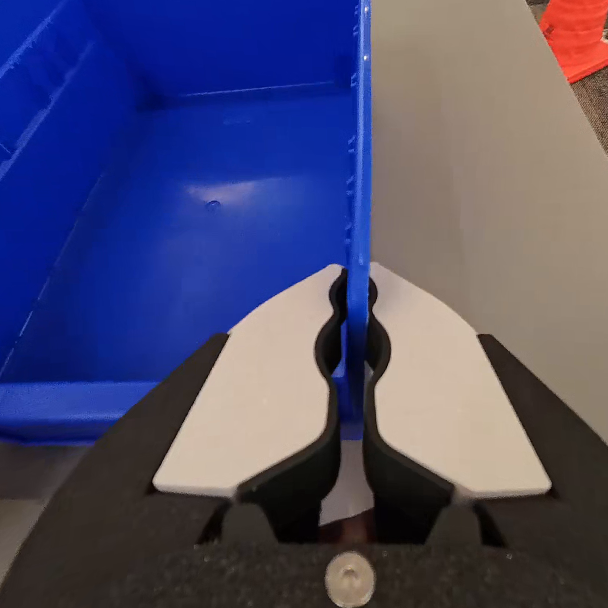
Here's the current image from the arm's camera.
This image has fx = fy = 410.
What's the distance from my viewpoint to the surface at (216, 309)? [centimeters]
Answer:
22.7 cm
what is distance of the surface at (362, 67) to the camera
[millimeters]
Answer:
156 mm
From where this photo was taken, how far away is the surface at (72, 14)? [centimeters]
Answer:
29.0 cm
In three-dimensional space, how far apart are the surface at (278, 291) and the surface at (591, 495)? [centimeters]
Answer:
18.0 cm
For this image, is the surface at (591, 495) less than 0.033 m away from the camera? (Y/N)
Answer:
N
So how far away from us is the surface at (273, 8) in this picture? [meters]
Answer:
0.282 m
